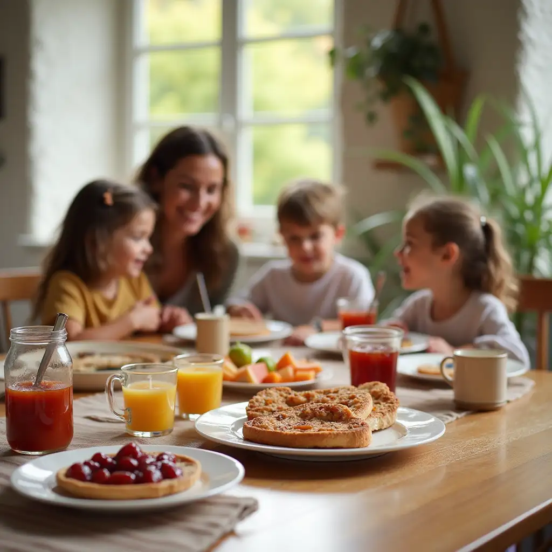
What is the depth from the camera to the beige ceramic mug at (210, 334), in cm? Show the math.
Edges: (212, 313), (212, 354)
Physical span parallel to the image plane ≈ 10.0 cm
Span in pixels = 354 - 313 = 41 px
Focal length ≈ 760 px
Depth = focal length * physical span / span in pixels = 760 * 10.0 / 41 = 185.4 cm
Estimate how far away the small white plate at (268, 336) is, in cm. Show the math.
Edges: (172, 335), (292, 330)
Physical span parallel to the image plane ≈ 34.4 cm
Span in pixels = sqrt((292 - 172)^2 + (335 - 330)^2) = 120 px
Depth = focal length * physical span / span in pixels = 760 * 34.4 / 120 = 217.9 cm
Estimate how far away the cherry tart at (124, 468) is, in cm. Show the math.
Edges: (58, 472), (201, 472)
Physical span parallel to the image plane ≈ 16.6 cm
Span in pixels = 201 - 58 = 143 px
Depth = focal length * physical span / span in pixels = 760 * 16.6 / 143 = 88.2 cm
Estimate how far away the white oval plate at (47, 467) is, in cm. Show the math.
Edges: (10, 477), (243, 477)
Physical span parallel to the image plane ≈ 28.3 cm
Span in pixels = 243 - 10 = 233 px
Depth = focal length * physical span / span in pixels = 760 * 28.3 / 233 = 92.3 cm
